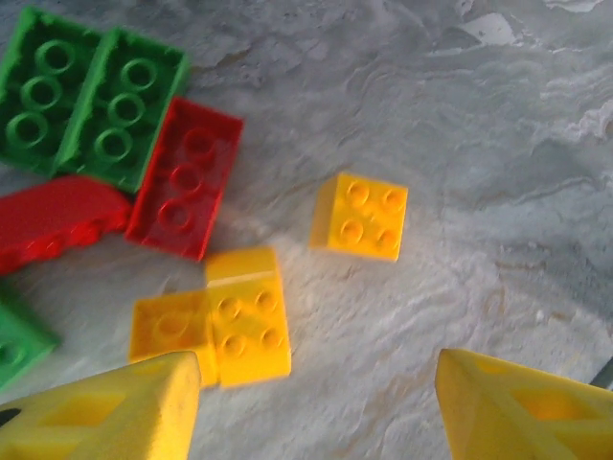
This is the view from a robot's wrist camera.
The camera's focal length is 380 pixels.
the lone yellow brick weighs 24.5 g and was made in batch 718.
Prompt: What's the camera's distance to the surface at (28, 210) in centimeters? Round it. Tell me briefly.
Response: The surface at (28, 210) sits about 14 cm away.

Prompt: Along the viewing direction, how far away is the yellow four-stud brick @ (359, 218) in centimeters? Round it. Tell me briefly.
Response: I'd say 16 cm.

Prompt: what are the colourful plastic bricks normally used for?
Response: building toys and models

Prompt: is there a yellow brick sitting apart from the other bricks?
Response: yes, one yellow brick is sitting by itself.

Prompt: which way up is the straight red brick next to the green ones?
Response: upside down, hollow side up

Prompt: Could you estimate how far the surface at (166, 75) is from the camera in centimeters? Round it. Tell me briefly.
Response: It's roughly 16 cm from the lens.

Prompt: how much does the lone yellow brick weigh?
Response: the lone yellow brick weighs 24.5 g.

